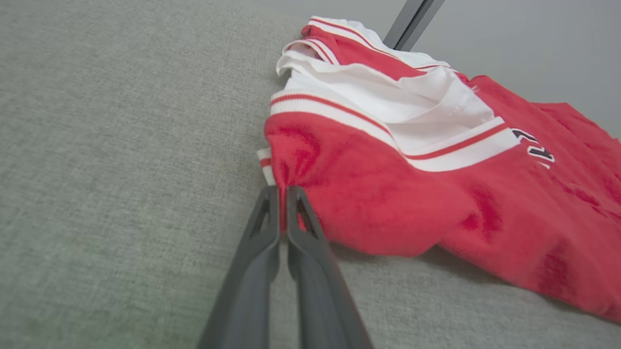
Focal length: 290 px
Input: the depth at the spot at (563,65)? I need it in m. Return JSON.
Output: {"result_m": 0.64}
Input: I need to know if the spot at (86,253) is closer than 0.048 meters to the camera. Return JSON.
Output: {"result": false}
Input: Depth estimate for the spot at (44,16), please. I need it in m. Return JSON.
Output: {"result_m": 0.16}
